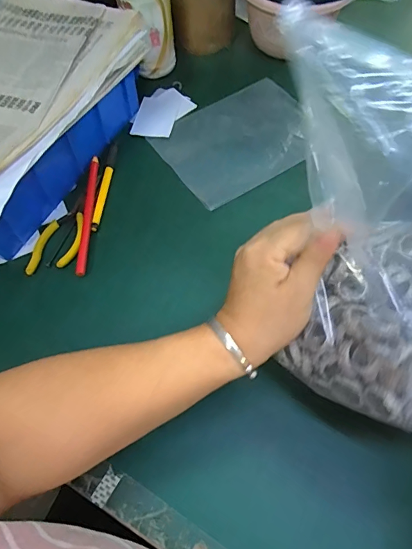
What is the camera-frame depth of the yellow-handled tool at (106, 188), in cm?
46.7
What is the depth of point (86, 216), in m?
0.44
